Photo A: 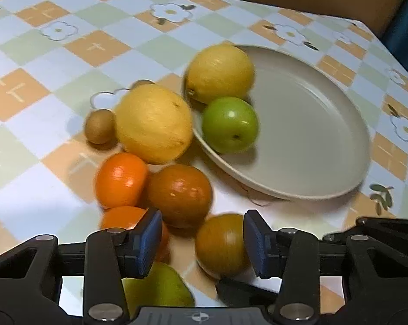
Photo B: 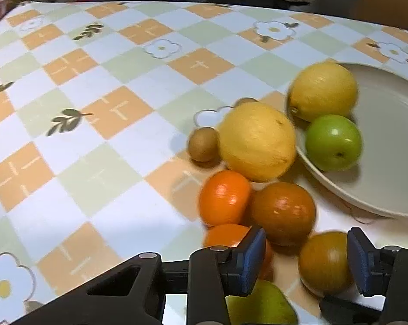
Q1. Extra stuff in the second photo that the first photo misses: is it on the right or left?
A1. Left.

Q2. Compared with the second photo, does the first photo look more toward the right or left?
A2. Right.

